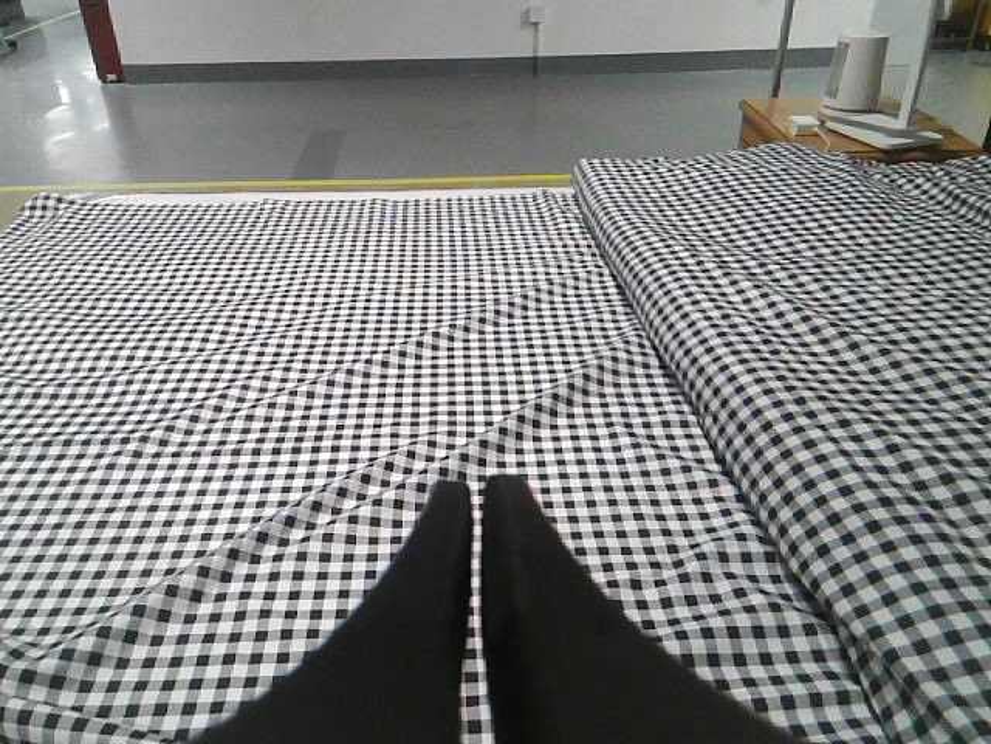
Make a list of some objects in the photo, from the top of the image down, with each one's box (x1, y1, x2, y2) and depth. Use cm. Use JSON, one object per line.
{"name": "white cylindrical object", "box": [822, 29, 889, 112], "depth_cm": 179.3}
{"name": "black white checkered cloth", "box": [576, 146, 991, 742], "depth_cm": 84.7}
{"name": "black white checkered cloth", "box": [0, 194, 884, 742], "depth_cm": 84.6}

